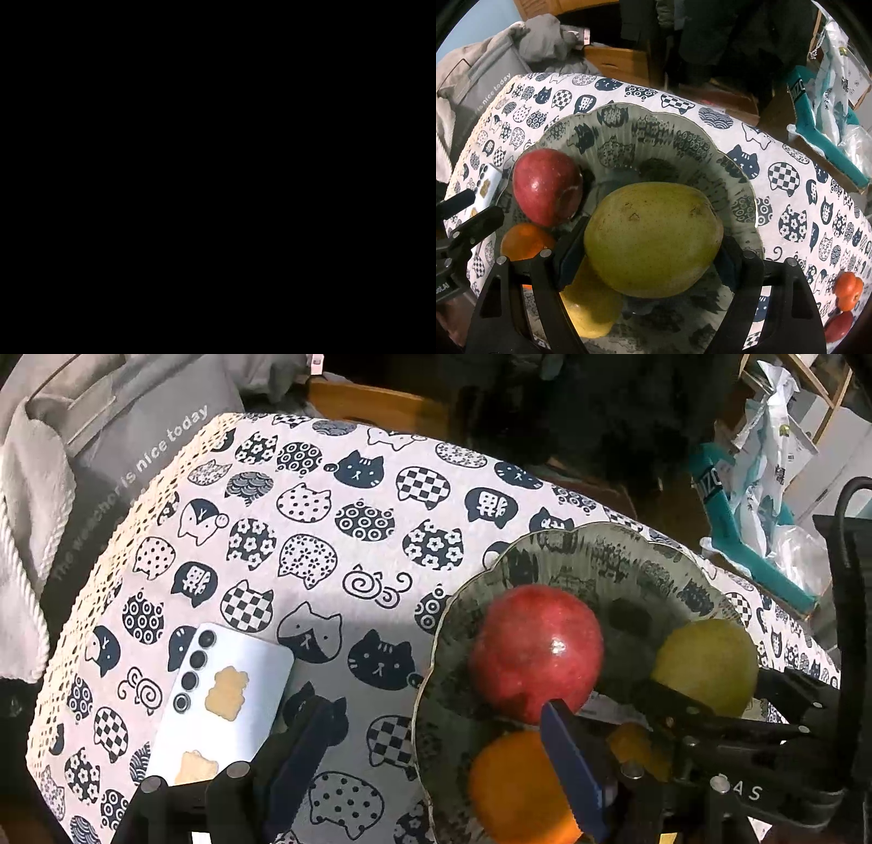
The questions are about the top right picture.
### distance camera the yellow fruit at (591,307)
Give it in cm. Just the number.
8.4

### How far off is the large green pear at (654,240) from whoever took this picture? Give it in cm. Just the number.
7.3

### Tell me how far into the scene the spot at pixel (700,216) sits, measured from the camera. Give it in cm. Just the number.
8.1

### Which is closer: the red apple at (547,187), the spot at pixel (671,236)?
spot at pixel (671,236)

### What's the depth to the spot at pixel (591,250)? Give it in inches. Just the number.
3.2

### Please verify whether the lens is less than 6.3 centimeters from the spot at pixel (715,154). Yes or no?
No.

